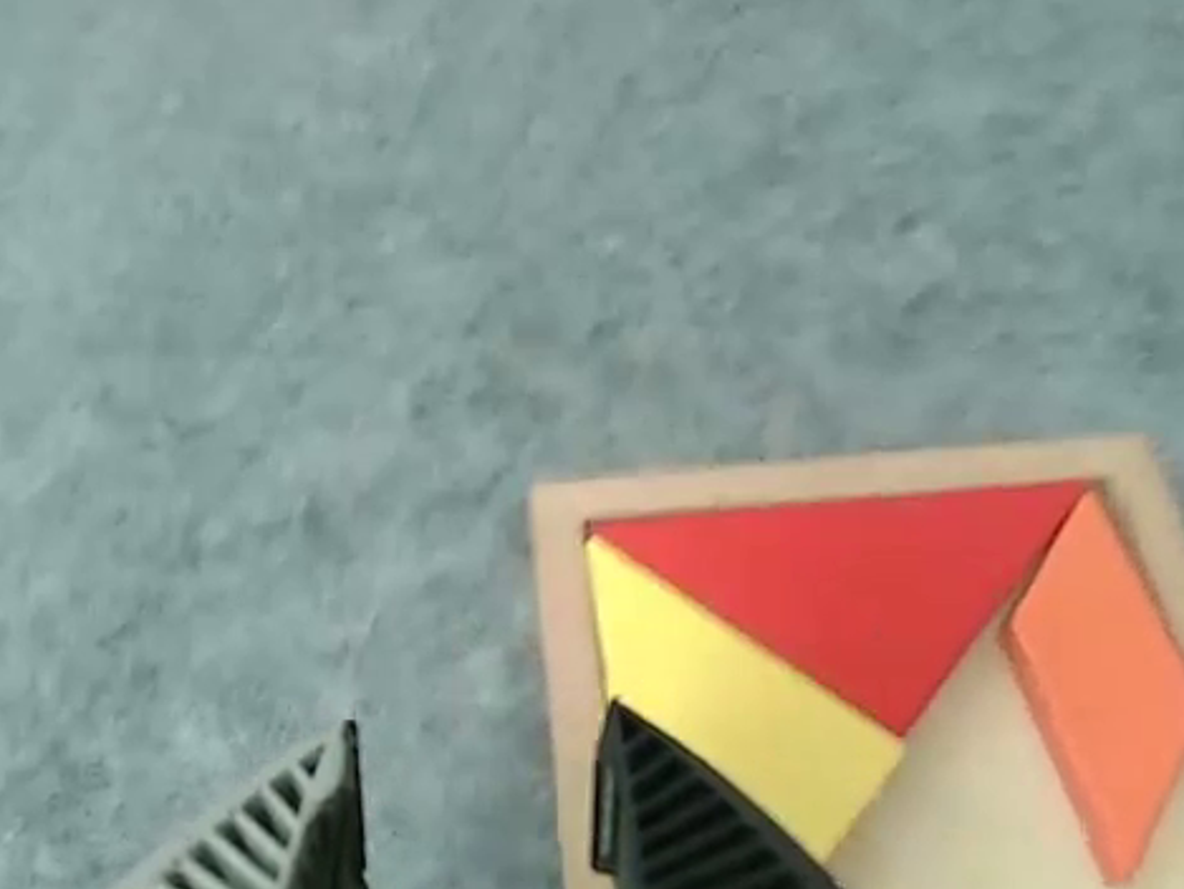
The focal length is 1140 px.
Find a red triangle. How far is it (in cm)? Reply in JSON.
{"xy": [872, 592], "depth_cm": 21.0}
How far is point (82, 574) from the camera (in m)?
0.24
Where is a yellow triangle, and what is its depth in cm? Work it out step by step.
Pixel: (811, 761)
Edge pixels: (594, 597), (864, 804)
Apparent span = sqrt((864 - 594)**2 + (804 - 597)**2) = 340 px
Physical span ~ 5.9 cm
Depth = focal length * physical span / apparent span = 1140 * 5.9 / 340 = 19.8 cm
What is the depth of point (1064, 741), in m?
0.20
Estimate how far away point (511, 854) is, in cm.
20.2
